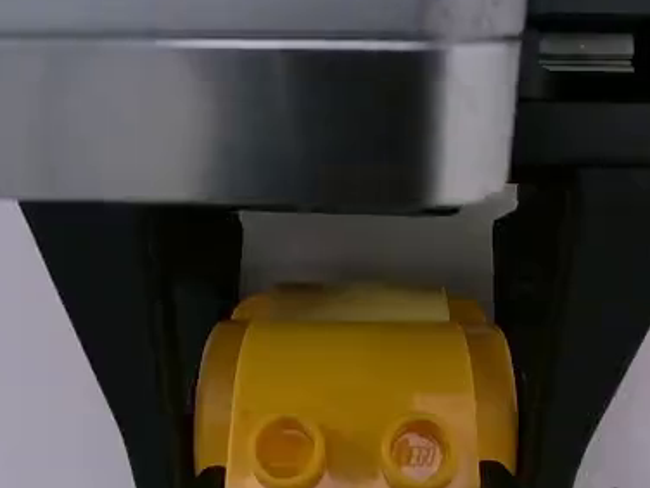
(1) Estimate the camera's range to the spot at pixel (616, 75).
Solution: Approximately 9.5 cm
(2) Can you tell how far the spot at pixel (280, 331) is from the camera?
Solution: Approximately 9.9 cm
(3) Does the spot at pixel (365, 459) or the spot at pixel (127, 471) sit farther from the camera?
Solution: The spot at pixel (127, 471)
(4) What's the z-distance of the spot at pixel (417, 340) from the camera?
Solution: Approximately 9.7 cm
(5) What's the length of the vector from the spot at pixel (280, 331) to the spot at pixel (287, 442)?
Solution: Approximately 1.7 cm
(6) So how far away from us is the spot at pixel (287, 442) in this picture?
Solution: Approximately 8.8 cm
